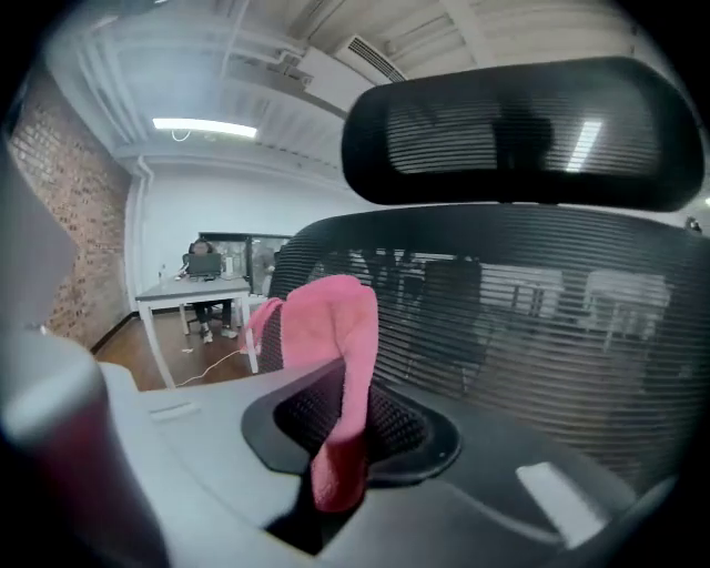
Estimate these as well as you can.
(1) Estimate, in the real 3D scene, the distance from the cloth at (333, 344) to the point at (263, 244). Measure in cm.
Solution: Approximately 343.0 centimetres.
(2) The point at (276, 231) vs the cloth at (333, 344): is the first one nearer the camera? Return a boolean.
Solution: False
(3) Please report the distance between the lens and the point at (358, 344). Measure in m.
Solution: Roughly 0.103 metres from the viewpoint.
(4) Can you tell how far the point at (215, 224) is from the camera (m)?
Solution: Estimated at 2.268 metres.
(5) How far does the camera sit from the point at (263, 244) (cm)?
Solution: 294.3 centimetres.
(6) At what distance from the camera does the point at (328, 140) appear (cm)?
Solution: The depth is 222.6 centimetres.
